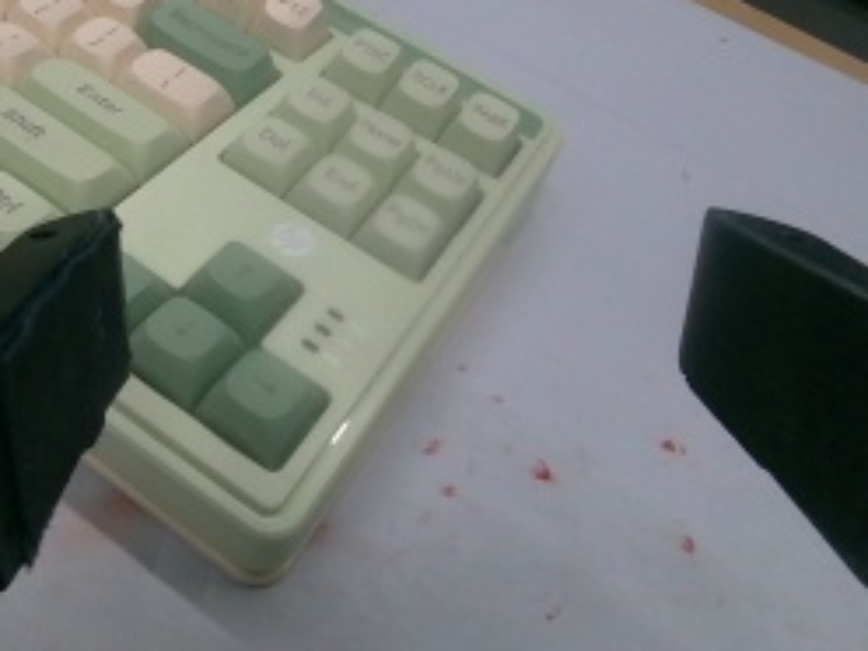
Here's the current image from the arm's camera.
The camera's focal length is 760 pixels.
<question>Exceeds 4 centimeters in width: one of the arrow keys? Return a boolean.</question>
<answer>false</answer>
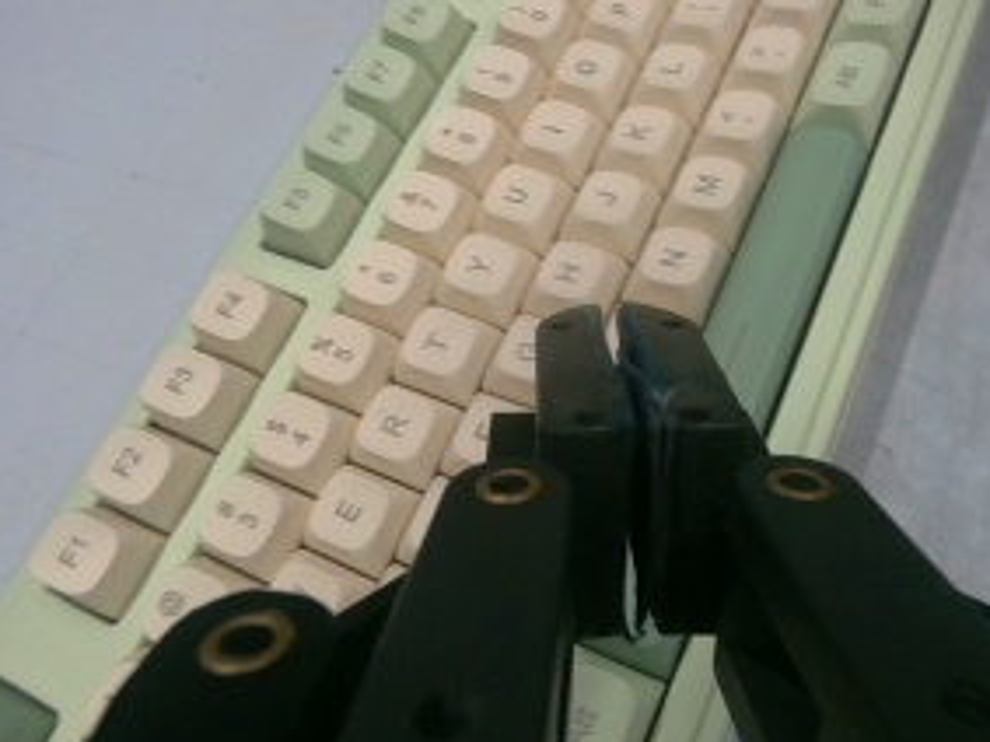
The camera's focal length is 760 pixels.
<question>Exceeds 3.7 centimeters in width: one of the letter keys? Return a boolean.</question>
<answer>false</answer>
